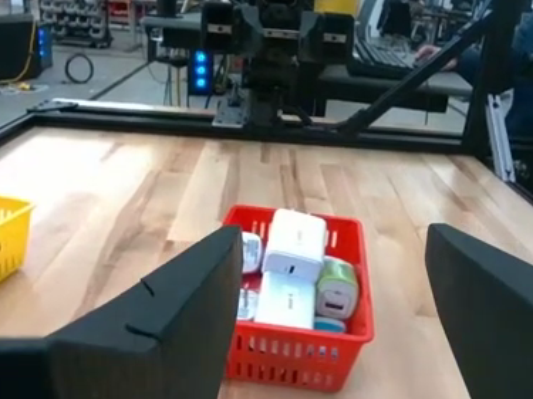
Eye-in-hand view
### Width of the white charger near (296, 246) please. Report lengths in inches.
1.5 inches

